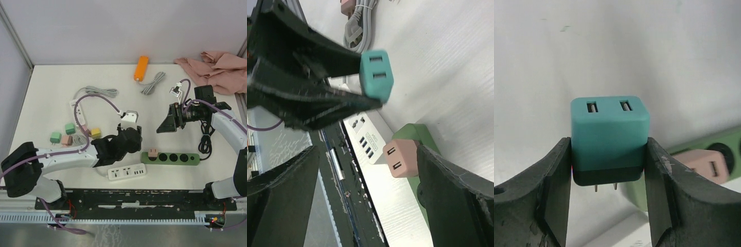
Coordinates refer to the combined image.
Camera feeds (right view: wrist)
Quick check: the teal plug near 610,137 wider than 10 cm?
1) Yes
2) No
2
